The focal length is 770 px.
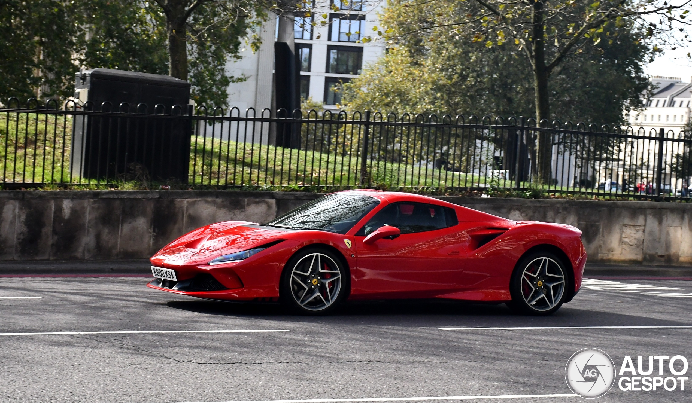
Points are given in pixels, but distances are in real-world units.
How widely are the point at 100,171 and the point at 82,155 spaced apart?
439 millimetres

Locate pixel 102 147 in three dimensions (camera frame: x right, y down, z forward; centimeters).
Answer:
(-398, -88, 1262)

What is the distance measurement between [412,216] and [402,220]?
146mm

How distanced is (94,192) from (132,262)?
1.21m

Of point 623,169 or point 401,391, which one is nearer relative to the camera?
point 401,391

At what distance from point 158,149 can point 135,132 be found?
0.52 meters

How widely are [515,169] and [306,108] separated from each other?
2159 inches

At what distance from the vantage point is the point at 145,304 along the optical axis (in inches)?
317

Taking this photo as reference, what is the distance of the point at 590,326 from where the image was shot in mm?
8141

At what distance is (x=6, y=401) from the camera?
432 centimetres

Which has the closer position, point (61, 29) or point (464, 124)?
point (464, 124)

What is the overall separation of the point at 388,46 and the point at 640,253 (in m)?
12.3

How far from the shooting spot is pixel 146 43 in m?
26.1

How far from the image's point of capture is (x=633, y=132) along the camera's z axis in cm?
1579

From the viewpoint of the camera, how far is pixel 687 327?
841cm

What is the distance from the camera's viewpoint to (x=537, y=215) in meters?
14.5

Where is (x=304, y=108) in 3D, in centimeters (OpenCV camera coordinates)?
(-368, -831, 6869)

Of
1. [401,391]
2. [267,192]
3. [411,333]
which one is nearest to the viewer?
[401,391]

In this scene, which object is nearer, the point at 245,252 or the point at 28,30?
the point at 245,252

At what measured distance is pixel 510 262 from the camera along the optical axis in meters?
8.56

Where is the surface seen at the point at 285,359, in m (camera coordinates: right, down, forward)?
(-0.45, 1.18, 5.75)

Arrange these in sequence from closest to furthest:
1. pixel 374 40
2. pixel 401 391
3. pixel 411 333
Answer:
1. pixel 401 391
2. pixel 411 333
3. pixel 374 40

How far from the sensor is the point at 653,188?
622 inches
